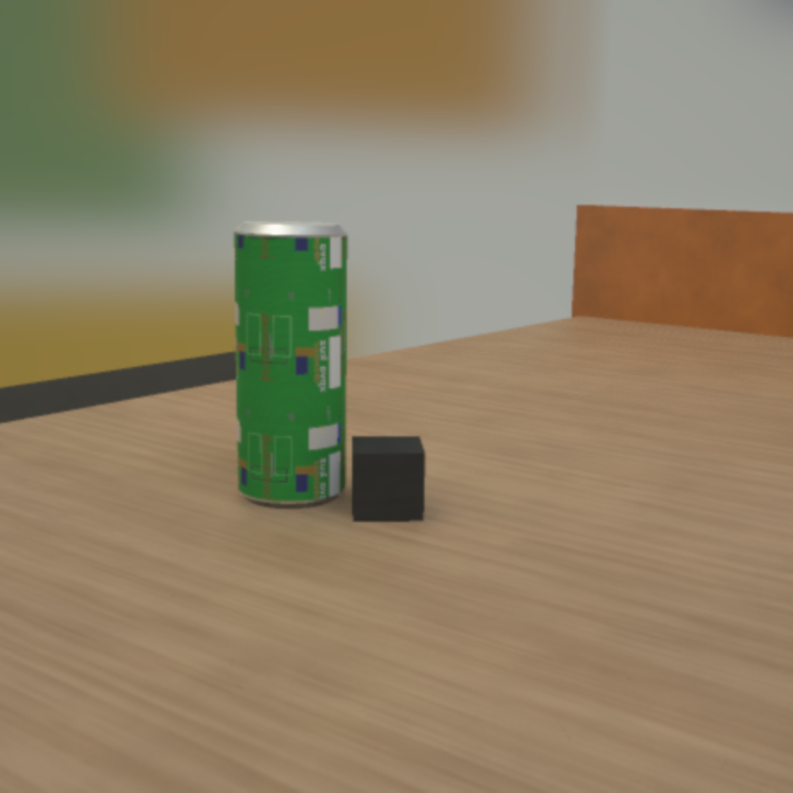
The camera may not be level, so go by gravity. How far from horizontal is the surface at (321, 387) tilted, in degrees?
90°

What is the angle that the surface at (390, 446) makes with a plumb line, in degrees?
88°

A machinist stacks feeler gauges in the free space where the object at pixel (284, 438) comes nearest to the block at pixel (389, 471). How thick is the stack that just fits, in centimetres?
0.4cm

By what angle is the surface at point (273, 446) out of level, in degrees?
90°

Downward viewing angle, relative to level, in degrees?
12°

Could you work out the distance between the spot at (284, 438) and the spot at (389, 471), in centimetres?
5.2cm

